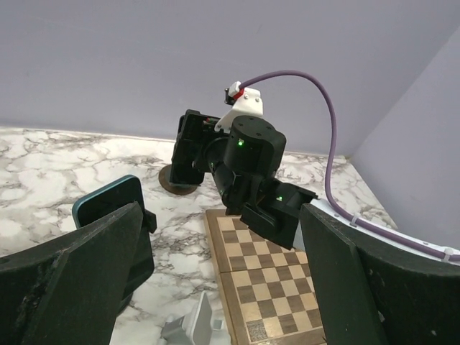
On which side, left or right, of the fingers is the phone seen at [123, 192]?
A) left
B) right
A
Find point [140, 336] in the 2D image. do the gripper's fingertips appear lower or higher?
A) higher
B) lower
A
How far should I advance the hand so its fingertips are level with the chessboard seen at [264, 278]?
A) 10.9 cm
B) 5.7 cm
A
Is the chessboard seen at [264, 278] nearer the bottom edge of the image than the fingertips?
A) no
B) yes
B
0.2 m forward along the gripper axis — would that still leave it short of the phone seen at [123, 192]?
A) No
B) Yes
A
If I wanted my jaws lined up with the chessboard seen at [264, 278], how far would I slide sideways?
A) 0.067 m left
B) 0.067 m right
B
